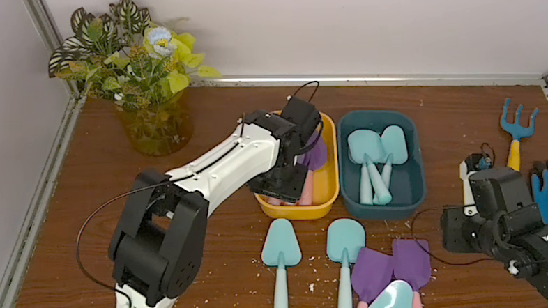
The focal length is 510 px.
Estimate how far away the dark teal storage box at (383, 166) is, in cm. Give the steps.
Opposite edges: (383, 110), (383, 221)
Physical size: about 23.9 cm
Size in pixels = 221 - 110 = 111 px
Distance from the camera = focal length * physical size / size in pixels = 510 * 23.9 / 111 = 109.8 cm
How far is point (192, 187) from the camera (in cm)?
57.8
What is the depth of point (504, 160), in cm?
107.6
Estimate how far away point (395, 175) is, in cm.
104.3
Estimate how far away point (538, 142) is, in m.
1.125
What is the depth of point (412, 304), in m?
0.868
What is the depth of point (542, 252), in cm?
56.0
